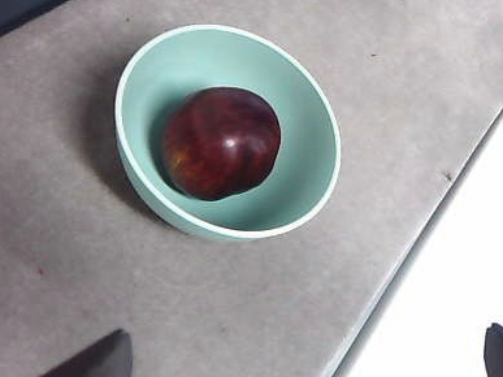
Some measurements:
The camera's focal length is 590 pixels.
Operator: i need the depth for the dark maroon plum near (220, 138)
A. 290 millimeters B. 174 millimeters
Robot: A. 290 millimeters
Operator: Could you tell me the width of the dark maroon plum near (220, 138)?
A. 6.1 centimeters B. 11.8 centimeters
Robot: A. 6.1 centimeters
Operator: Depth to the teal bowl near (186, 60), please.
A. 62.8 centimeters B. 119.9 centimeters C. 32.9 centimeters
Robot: C. 32.9 centimeters
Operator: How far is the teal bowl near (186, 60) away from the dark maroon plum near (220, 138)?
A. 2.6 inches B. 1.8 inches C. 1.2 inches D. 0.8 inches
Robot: A. 2.6 inches
